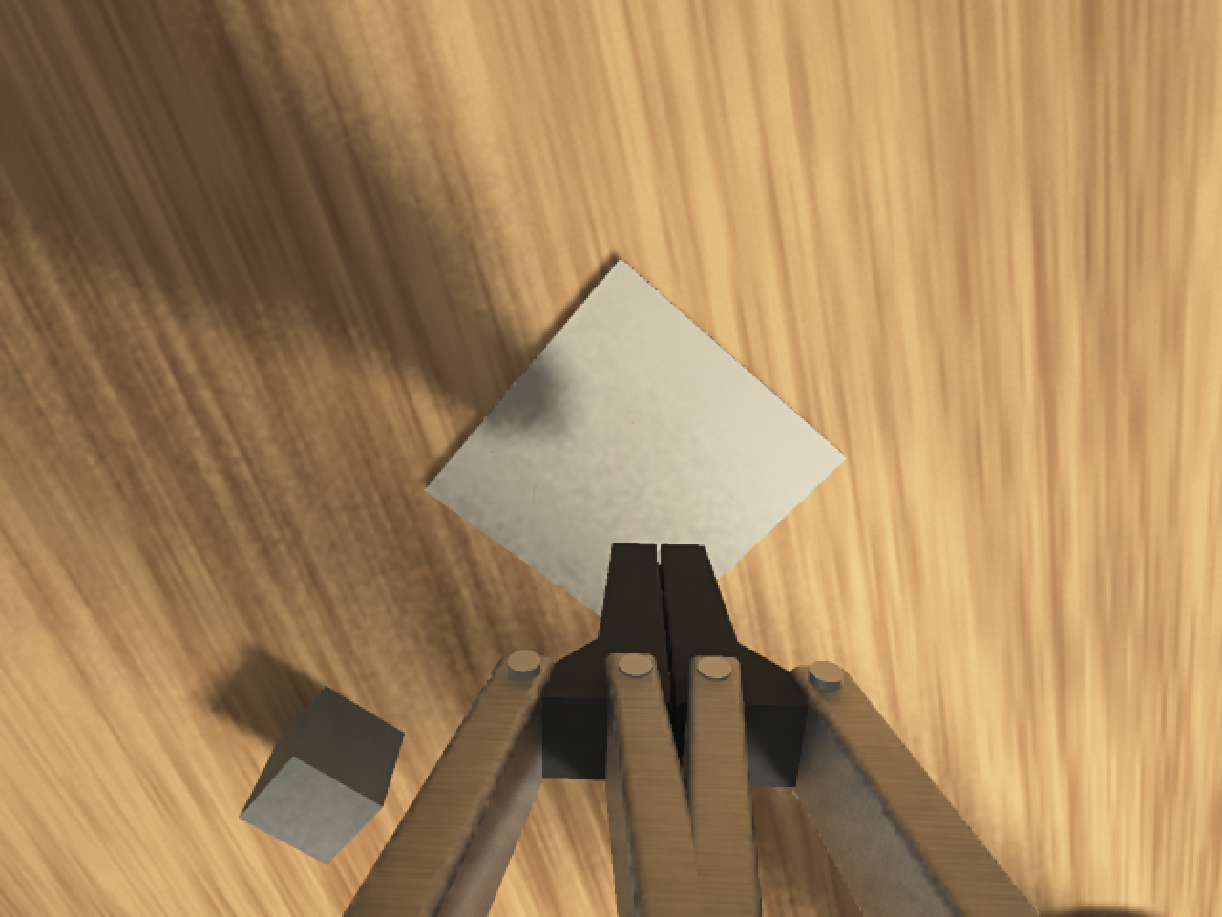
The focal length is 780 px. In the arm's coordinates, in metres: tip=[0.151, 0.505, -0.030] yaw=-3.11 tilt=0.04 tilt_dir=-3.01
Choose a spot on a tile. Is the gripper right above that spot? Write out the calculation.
Tile: pixel (632, 446)
Spot straight below the gripper: (642, 490)
Gap right in the image ≈ -0.003 m
Gap up in the image ≈ 0.011 m
Image right, in the arm's axes = (cos(yaw), sin(yaw)) = (cos(-3.11), sin(-3.11)) = (-1.000, -0.032)
Image up, in the arm's axes = (-sin(yaw), cos(yaw)) = (0.032, -1.000)
Move = gap right × image right + gap up × image up = -0.003 × (-1.000, -0.032) + 0.011 × (0.032, -1.000) = (0.003, -0.011) m
Goal = tip + move = (0.151, 0.505) + (0.003, -0.011) = (0.154, 0.494) m
Length of the move = √(0.003² + (-0.011)²) = 0.011 m
Lined up (within 0.02 m)? 0.011 < 0.02, so yes
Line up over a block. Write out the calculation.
Block: pixel (325, 776)
Spot straight below the gripper: (642, 490)
Gap right in the image ≈ -0.073 m
Gap up in the image ≈ -0.065 m
Image right, in the arm's axes = (cos(yaw), sin(yaw)) = (cos(-3.11), sin(-3.11)) = (-1.000, -0.032)
Image up, in the arm's axes = (-sin(yaw), cos(yaw)) = (0.032, -1.000)
Move = gap right × image right + gap up × image up = -0.073 × (-1.000, -0.032) + (-0.065) × (0.032, -1.000) = (0.071, 0.067) m
Goal = tip + move = (0.151, 0.505) + (0.071, 0.067) = (0.222, 0.572) m
Length of the move = √(0.071² + 0.067²) = 0.098 m
Lined up before moving (within 0.02 m)? 0.098 ≥ 0.02, so no
